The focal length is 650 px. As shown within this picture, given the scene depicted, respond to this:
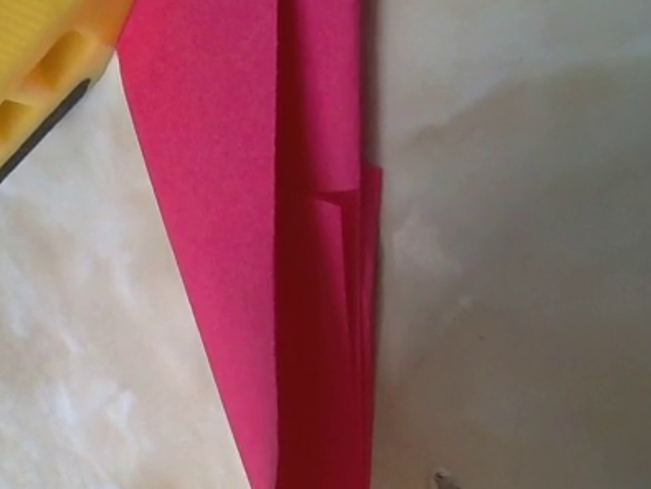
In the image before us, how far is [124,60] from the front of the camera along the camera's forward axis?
3.74 inches

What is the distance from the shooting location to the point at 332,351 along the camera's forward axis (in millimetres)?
83

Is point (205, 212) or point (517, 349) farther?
point (205, 212)

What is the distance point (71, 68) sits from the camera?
9.4cm

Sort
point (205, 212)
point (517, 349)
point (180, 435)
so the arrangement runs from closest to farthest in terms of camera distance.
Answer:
point (517, 349) < point (205, 212) < point (180, 435)

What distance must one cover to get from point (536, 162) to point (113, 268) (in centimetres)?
8.3

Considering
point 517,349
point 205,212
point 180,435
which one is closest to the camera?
point 517,349

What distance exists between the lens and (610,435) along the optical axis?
0.217 feet

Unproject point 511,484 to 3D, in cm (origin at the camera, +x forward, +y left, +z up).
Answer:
(7.5, -2.2, -2.8)

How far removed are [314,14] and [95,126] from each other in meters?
0.055

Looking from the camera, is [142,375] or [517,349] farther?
[142,375]

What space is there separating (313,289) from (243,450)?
33mm

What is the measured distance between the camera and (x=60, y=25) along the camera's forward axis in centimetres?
8.3

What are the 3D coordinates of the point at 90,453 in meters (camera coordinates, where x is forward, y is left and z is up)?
(0.153, 0.058, -0.052)

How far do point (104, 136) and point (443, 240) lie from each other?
6.5 centimetres

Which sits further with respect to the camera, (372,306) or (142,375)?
(142,375)

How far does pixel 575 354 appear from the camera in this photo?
66 mm

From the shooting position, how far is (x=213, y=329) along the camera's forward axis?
97 millimetres

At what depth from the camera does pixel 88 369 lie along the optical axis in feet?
0.460

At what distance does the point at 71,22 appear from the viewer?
3.31 inches

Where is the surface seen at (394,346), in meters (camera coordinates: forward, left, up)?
(0.081, -0.008, -0.013)

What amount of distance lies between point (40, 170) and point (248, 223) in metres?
0.065

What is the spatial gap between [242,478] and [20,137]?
6.8 centimetres
